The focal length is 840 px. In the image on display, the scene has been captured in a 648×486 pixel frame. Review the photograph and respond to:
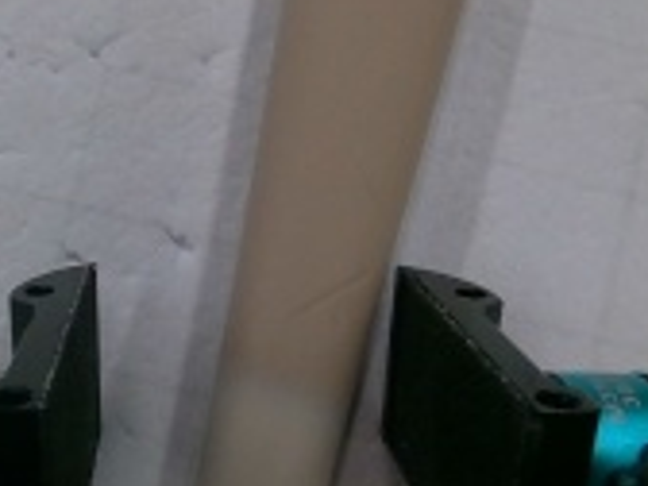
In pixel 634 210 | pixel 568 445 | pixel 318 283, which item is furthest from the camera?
pixel 634 210

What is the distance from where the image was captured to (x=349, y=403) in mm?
103

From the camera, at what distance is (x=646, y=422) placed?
79 millimetres

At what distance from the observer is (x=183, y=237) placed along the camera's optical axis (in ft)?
0.35

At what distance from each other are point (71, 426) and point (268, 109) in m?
0.05

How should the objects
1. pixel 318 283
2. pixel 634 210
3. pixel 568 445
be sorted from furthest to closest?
pixel 634 210, pixel 318 283, pixel 568 445

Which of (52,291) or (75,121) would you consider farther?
(75,121)

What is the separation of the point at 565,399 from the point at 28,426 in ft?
0.14

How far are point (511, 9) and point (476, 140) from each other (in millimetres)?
19

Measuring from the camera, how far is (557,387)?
73 mm

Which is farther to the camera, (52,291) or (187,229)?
(187,229)

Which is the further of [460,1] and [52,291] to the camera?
[460,1]

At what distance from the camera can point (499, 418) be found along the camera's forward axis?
74mm

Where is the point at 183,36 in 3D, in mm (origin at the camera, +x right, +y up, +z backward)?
(-19, 28, -113)

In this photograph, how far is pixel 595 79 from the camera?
0.12m

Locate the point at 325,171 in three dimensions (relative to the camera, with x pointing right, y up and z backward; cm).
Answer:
(0.0, 0.9, -10.5)

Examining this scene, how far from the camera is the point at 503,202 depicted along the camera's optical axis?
4.56 inches

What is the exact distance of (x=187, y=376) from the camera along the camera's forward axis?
0.10 m

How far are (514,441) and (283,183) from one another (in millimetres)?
47

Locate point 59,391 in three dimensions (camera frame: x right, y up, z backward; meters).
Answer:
(-0.023, -0.013, -0.071)

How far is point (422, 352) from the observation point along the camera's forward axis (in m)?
0.09
